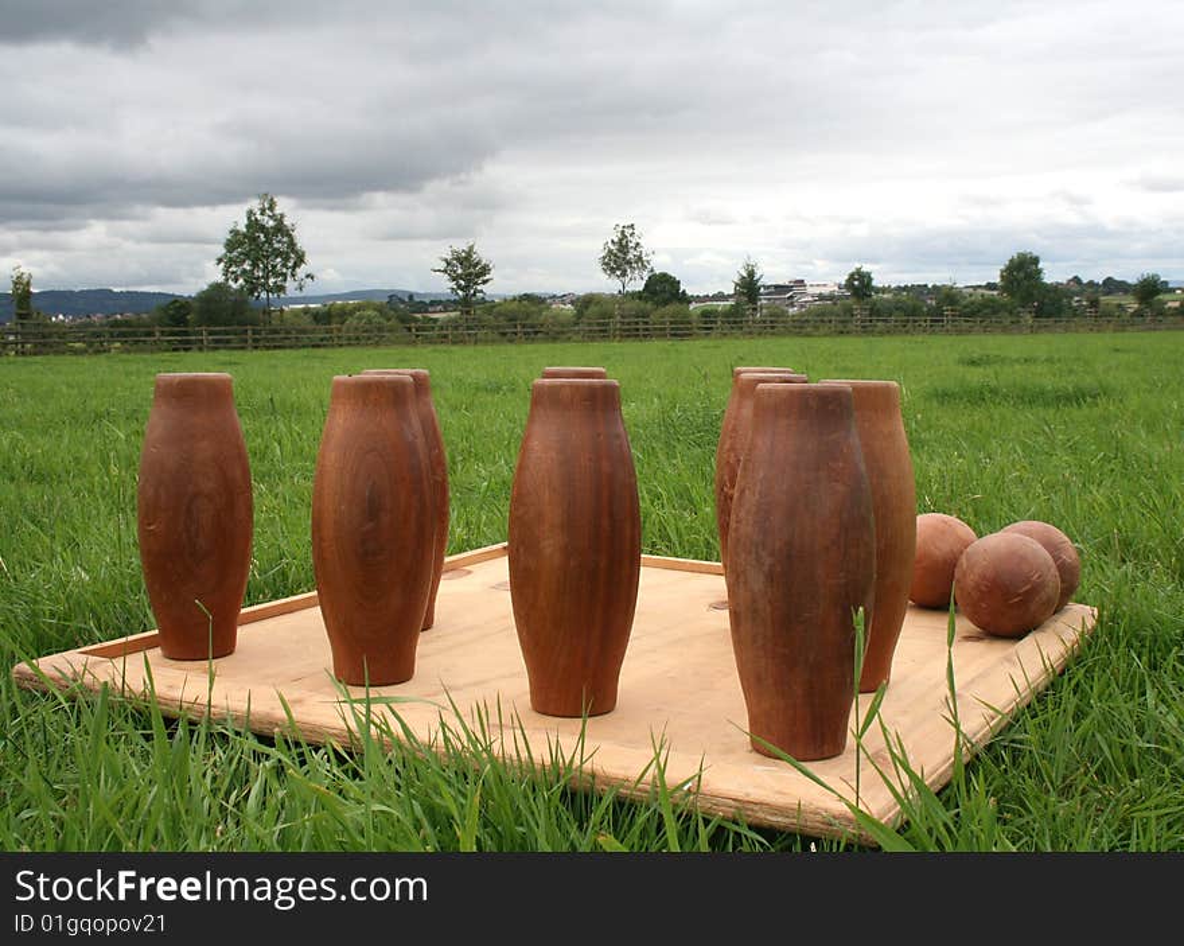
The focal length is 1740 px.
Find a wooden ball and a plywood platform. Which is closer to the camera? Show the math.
Wooden ball: pixel (1007, 584), depth ~ 164.4 cm
Plywood platform: pixel (643, 715), depth ~ 142.5 cm
Comparison: 142.5 < 164.4
Answer: plywood platform
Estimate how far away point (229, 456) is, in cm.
156.7
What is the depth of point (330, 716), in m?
1.40
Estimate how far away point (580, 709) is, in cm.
140.0
